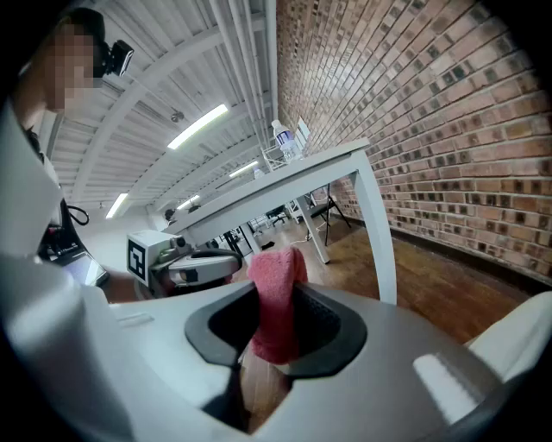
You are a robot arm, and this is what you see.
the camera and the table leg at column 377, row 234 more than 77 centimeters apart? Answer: no
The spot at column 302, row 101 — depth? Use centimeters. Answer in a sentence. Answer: Along the camera's viewing axis, the spot at column 302, row 101 is 127.5 centimeters out.
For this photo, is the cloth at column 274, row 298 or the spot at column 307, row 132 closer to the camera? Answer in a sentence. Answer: Of the cloth at column 274, row 298 and the spot at column 307, row 132, nearest the camera position is the cloth at column 274, row 298.
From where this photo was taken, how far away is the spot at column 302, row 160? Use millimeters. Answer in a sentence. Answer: From where the picture was taken, the spot at column 302, row 160 is about 281 millimeters away.
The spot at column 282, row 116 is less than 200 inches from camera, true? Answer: yes
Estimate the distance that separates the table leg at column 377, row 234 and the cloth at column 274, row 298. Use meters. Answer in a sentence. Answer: Measured in 3D, the distance from the table leg at column 377, row 234 to the cloth at column 274, row 298 is 0.398 meters.
